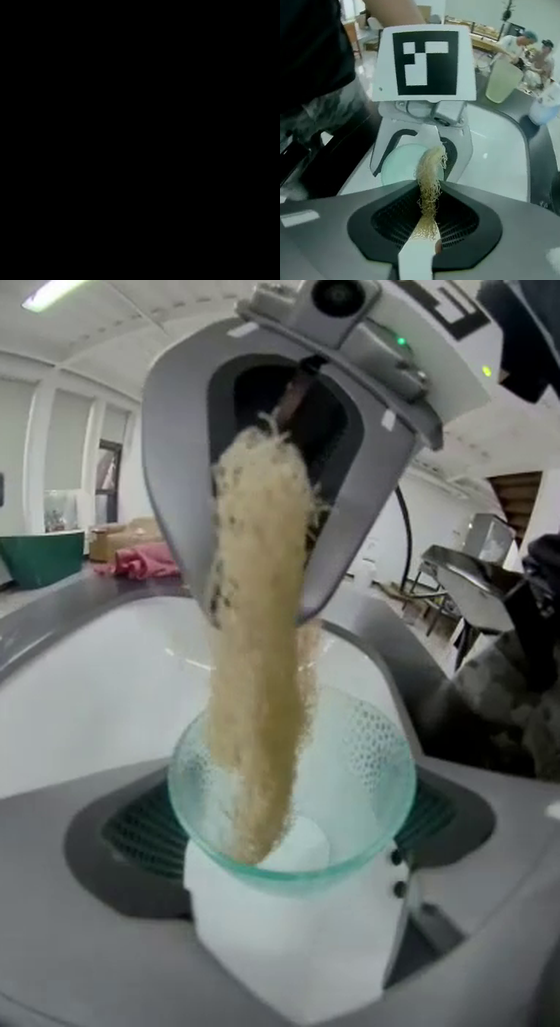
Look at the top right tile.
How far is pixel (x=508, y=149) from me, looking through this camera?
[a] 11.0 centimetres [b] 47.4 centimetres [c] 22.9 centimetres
c
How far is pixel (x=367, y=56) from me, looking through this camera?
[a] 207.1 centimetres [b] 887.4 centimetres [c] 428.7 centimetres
a
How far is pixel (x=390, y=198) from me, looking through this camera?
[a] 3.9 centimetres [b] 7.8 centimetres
b
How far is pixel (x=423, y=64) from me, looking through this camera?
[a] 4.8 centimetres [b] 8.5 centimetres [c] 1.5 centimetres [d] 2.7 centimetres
b
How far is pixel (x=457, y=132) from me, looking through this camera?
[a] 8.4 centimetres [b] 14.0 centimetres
b
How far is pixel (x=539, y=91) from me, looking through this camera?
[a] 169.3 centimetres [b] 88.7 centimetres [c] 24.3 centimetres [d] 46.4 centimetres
a
